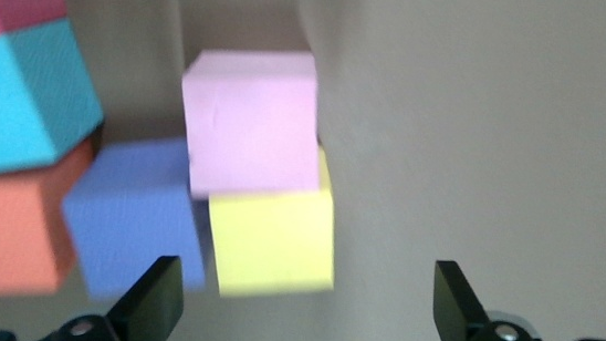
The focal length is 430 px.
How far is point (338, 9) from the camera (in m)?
0.243
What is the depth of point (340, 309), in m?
0.316
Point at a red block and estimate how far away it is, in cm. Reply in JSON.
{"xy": [27, 254], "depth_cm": 20.5}
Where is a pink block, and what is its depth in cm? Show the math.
Position in the image: (250, 101)
Opposite edges: (187, 125), (315, 116)
Span in pixels = sqrt((315 - 187)^2 + (125 - 116)^2) = 128 px
True span: about 5.8 cm
Depth = focal length * true span / span in pixels = 430 * 5.8 / 128 = 19.5 cm
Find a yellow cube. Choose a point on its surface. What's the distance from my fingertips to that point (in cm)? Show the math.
Where the fingertips would meet: pixel (309, 282), depth: about 16.4 cm
Yellow cube: pixel (272, 237), depth: about 22.1 cm
Ahead = object depth - fingertip depth = 22.1 - 16.4 = 5.7 cm
Right of the fingertips: about -2.3 cm
Down from the fingertips: about -0.2 cm
Distance = sqrt(ahead^2 + right^2 + down^2) = sqrt(5.7^2 + (-2.3)^2 + (-0.2)^2) = 6.1 cm
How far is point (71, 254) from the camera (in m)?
0.222
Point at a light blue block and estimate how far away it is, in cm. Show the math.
Position in the image: (39, 103)
Opposite edges: (13, 32), (45, 164)
Span in pixels = sqrt((45 - 13)^2 + (164 - 32)^2) = 136 px
True span: about 6.0 cm
Depth = focal length * true span / span in pixels = 430 * 6.0 / 136 = 19.0 cm
